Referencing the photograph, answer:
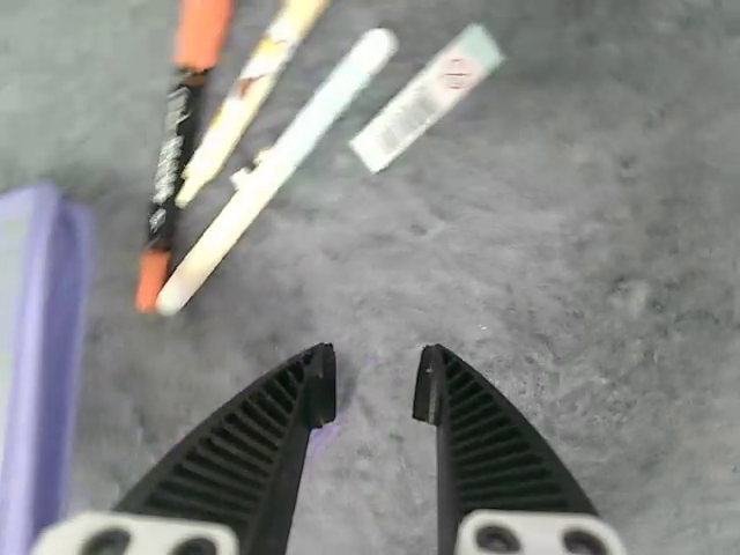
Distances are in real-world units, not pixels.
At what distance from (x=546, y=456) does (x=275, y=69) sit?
0.563 ft

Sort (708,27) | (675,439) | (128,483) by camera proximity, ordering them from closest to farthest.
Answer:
(708,27) < (675,439) < (128,483)

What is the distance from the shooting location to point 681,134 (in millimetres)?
205

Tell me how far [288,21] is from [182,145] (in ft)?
0.210

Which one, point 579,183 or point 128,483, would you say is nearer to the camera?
point 579,183

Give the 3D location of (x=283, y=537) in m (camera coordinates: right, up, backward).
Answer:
(-0.017, -0.046, -0.093)

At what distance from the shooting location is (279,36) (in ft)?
0.650

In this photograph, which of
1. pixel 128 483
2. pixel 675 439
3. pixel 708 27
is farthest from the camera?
pixel 128 483

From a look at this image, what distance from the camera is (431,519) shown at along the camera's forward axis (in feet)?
0.832

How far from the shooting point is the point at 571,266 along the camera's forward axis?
0.219 metres

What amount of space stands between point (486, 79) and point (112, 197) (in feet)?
0.540

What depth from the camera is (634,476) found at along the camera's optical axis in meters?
0.240

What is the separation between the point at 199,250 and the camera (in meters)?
0.220

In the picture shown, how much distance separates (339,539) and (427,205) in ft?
0.563

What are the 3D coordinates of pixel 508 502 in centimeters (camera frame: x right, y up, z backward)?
(2.0, -3.5, -8.1)

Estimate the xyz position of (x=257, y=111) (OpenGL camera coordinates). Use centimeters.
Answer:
(-5.1, 6.8, -21.4)

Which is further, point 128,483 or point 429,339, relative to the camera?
point 128,483

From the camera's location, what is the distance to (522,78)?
0.670 feet

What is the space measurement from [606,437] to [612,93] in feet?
0.485

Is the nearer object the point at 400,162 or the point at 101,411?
the point at 400,162

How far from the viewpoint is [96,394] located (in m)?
0.250

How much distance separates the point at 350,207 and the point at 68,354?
5.86 inches

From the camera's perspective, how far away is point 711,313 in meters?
0.220
